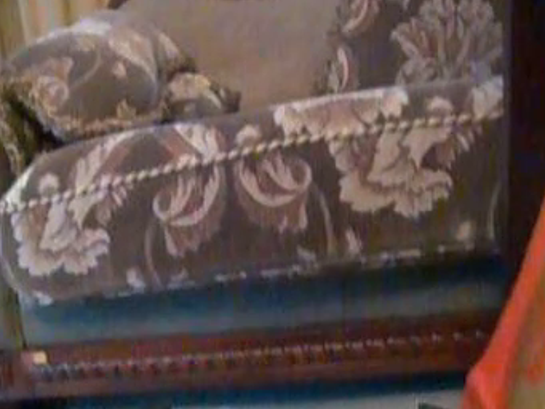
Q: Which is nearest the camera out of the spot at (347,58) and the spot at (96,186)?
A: spot at (96,186)
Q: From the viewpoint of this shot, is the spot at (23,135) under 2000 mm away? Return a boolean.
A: true
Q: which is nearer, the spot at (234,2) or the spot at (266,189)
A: spot at (266,189)
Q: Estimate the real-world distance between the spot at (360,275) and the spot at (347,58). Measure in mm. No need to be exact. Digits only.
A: 650
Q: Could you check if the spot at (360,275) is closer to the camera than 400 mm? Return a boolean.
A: false
